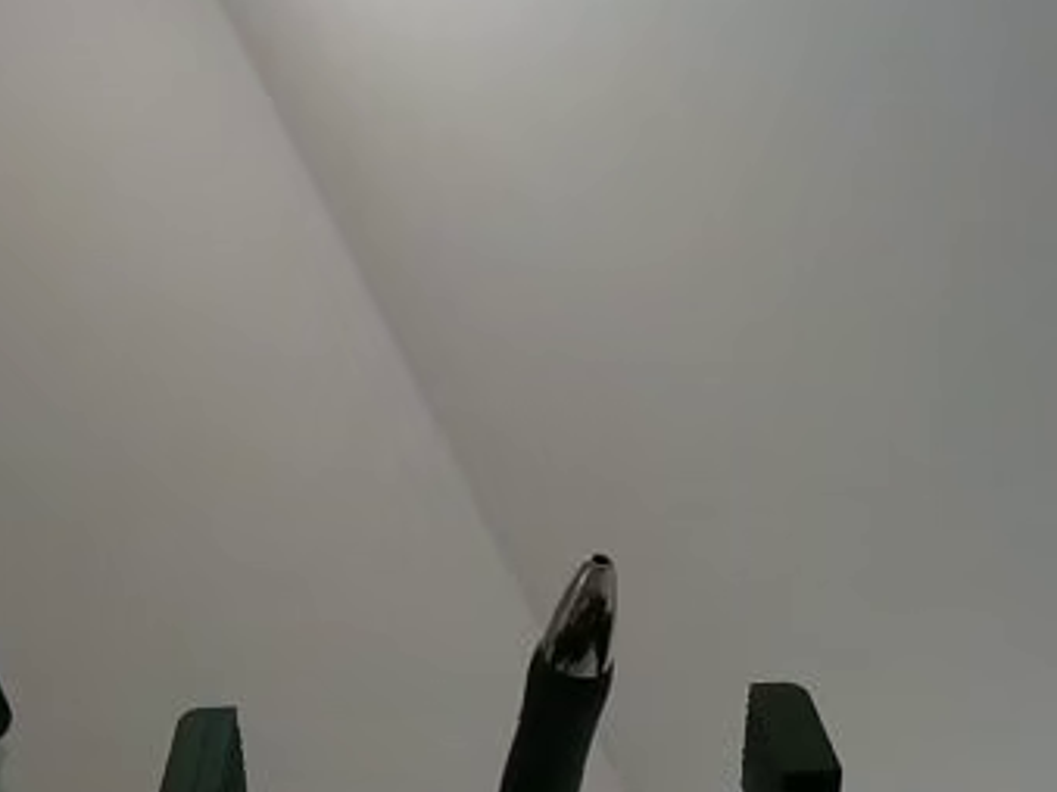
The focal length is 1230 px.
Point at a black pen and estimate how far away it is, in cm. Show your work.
Pixel: (565, 700)
Edge pixels: (505, 764), (580, 783)
Size in the image = sqrt((580 - 505)^2 + (783 - 764)^2) = 77 px
True size: about 1.1 cm
Distance = focal length * true size / size in the image = 1230 * 1.1 / 77 = 17.6 cm
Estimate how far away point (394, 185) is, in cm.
91.3
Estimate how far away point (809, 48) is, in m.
0.564
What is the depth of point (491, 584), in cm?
92.4
